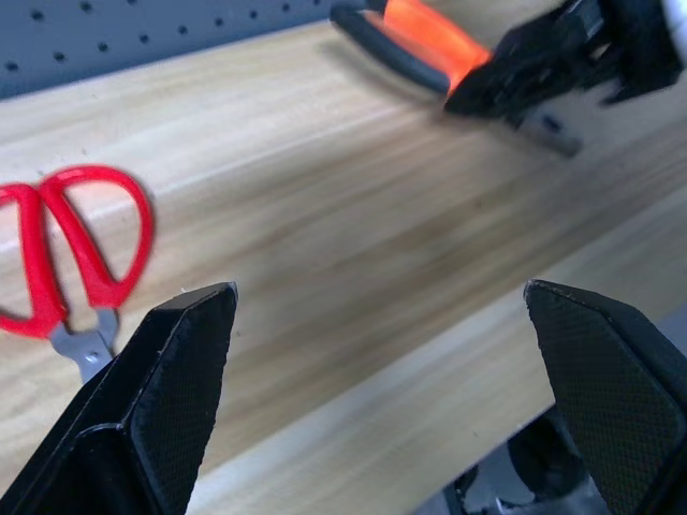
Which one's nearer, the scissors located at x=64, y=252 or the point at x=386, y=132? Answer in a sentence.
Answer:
Comparing the scissors located at x=64, y=252 and the point at x=386, y=132, the smaller distance from the camera belongs to the scissors located at x=64, y=252.
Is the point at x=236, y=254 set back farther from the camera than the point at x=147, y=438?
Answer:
Yes
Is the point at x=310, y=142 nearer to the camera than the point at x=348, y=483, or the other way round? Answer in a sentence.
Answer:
In the comparison between the point at x=348, y=483 and the point at x=310, y=142, the closer to the camera is the point at x=348, y=483.
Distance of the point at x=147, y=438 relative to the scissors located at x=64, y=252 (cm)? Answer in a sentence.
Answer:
The Euclidean distance from the scissors located at x=64, y=252 to the point at x=147, y=438 measures 18.2 cm.
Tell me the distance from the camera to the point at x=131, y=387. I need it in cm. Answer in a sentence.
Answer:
The point at x=131, y=387 has a depth from the camera of 6.3 cm.
